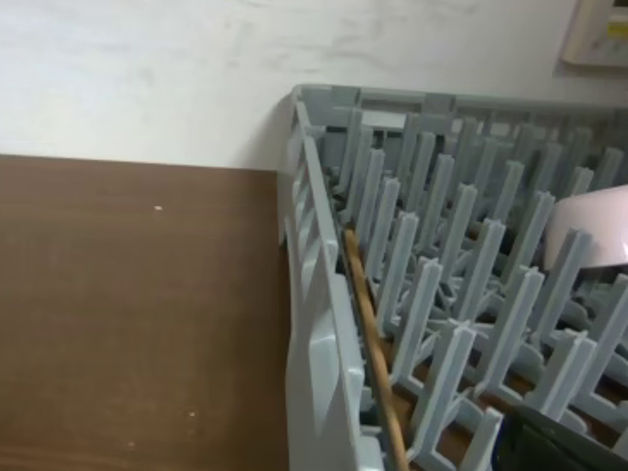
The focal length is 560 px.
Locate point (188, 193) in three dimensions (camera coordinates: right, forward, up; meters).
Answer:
(-0.128, 0.555, 0.043)

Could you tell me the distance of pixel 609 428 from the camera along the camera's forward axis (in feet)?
1.150

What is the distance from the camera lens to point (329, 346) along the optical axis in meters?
0.254

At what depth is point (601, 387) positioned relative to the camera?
1.241ft

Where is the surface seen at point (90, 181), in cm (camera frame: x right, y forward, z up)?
(-23.1, 54.8, 5.6)

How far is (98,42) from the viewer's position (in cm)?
53.3

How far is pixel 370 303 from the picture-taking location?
0.391 m

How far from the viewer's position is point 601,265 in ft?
1.262

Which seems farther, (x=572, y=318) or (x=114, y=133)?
(x=114, y=133)

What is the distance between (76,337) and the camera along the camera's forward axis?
350 millimetres

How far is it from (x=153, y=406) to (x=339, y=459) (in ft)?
0.503

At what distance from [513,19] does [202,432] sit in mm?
488

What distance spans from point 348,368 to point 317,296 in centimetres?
7.0

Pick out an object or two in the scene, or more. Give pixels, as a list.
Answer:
- rack (326, 348)

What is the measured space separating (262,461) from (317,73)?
1.323ft

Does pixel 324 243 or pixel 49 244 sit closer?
pixel 324 243

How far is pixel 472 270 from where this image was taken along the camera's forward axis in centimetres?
37.1

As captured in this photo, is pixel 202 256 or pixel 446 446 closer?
pixel 446 446
